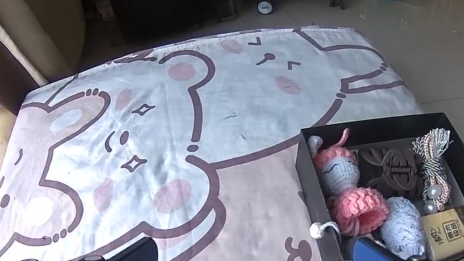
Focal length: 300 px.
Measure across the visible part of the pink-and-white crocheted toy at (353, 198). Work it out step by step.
True span ≈ 9.8 cm
Edge pixels: (327, 147), (370, 232)
Span in pixels = sqrt((370 - 327)^2 + (232 - 147)^2) = 95 px
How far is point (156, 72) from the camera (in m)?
0.46
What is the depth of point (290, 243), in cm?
30.5
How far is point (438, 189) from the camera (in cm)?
29.5
